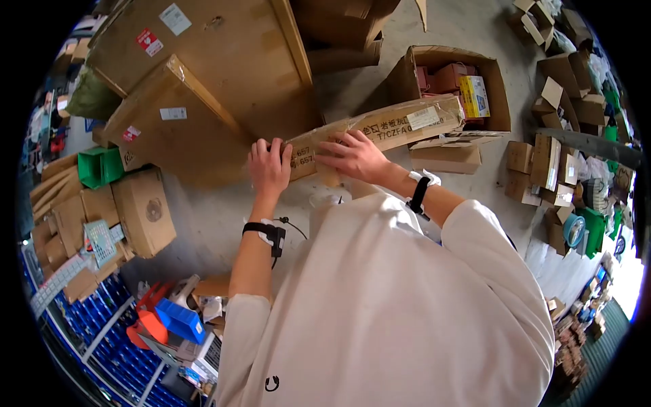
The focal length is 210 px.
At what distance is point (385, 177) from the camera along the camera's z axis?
1.367ft

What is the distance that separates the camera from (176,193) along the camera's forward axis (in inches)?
51.71

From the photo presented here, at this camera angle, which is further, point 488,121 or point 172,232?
point 172,232

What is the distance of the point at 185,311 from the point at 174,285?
1.590ft

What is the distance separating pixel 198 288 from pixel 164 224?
0.596 meters

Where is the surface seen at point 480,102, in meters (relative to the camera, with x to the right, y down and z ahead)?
(0.704, -0.507, 0.694)

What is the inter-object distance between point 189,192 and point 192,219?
0.720 ft

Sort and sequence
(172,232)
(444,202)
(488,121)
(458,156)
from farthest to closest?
(172,232), (458,156), (488,121), (444,202)

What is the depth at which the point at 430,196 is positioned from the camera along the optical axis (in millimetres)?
368

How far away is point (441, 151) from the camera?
102.6 cm

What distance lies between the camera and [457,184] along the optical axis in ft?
4.244

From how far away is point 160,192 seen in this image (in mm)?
1281

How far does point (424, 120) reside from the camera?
426 millimetres

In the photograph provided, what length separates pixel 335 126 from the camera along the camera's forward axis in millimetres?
443

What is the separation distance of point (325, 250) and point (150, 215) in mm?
1621

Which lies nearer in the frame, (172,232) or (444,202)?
(444,202)

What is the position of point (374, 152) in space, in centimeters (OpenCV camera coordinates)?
(9.0, -12.1, 42.1)

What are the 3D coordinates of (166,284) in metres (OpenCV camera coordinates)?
(-1.650, 0.743, 1.503)

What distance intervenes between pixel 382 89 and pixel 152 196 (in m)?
1.874

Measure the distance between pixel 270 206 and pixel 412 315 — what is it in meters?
0.354

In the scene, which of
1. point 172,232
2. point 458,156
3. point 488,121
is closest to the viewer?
point 488,121

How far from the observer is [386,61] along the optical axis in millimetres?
1004
